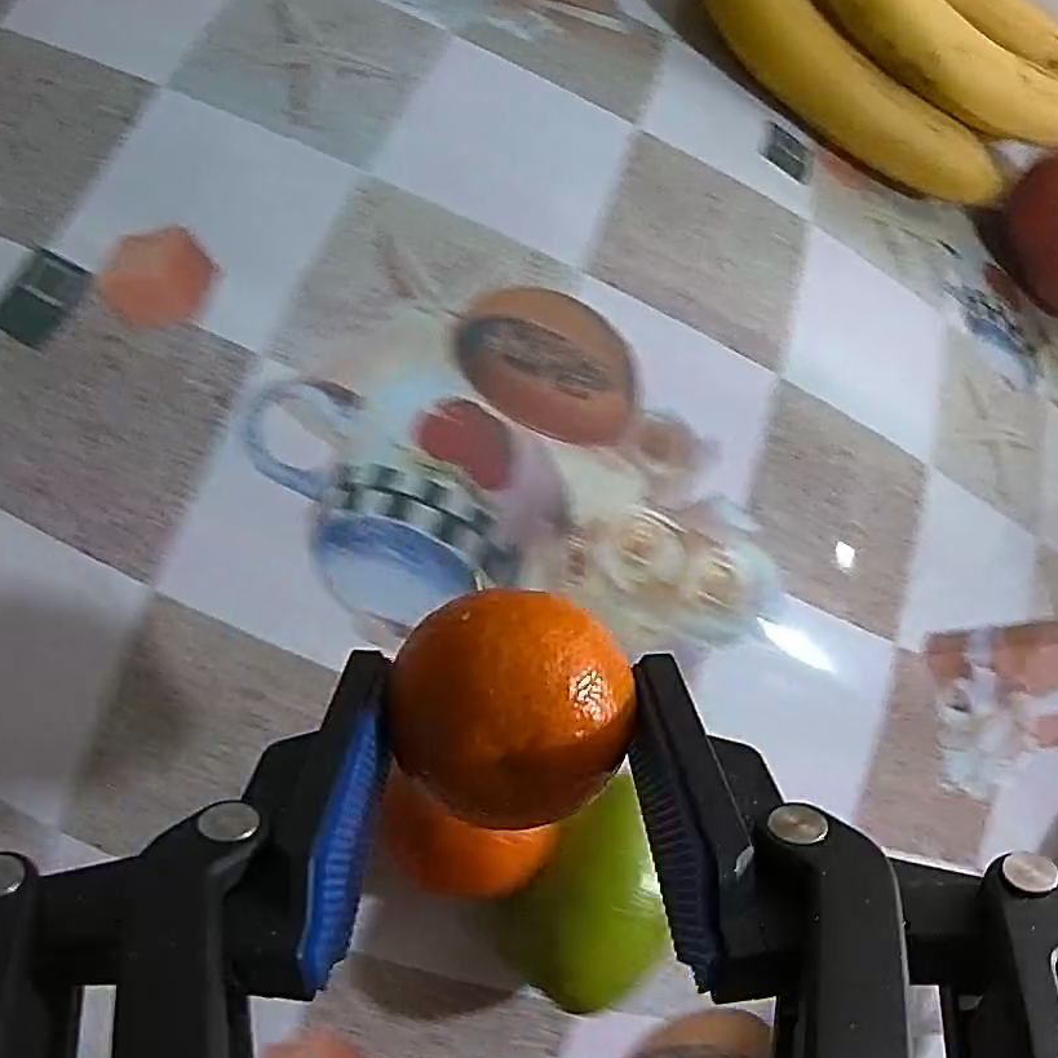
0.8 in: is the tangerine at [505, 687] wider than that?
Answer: yes
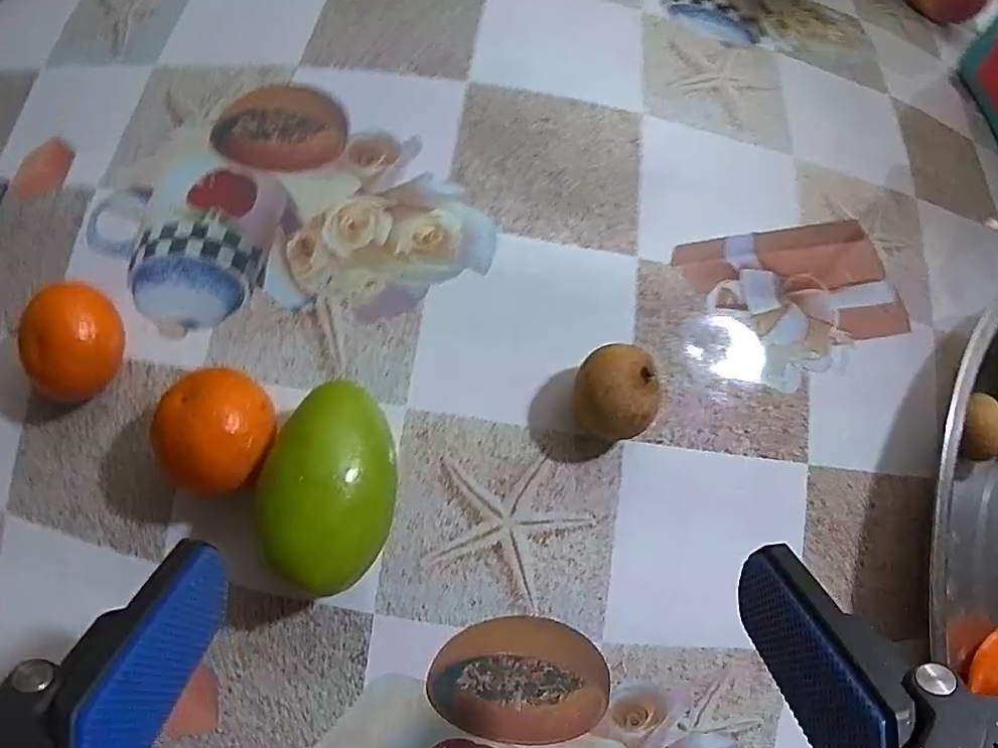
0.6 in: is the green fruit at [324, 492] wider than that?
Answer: yes
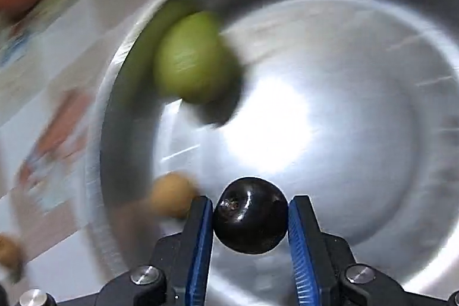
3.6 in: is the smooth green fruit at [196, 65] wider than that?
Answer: no
